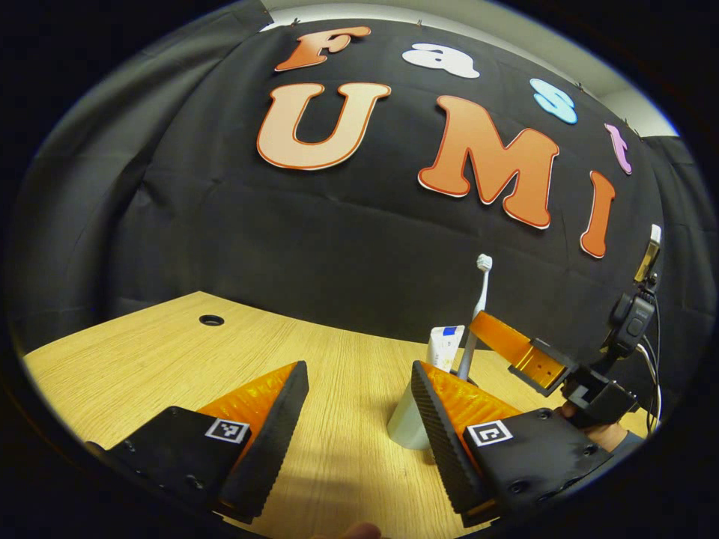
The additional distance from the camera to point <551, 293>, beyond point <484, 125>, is 1.8 in.
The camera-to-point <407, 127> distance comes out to 6.8 in.
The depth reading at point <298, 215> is 7.7 in.
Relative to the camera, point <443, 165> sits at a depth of 7.1 in.
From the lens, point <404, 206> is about 7.6 in away.
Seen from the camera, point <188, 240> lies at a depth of 8.1 in.
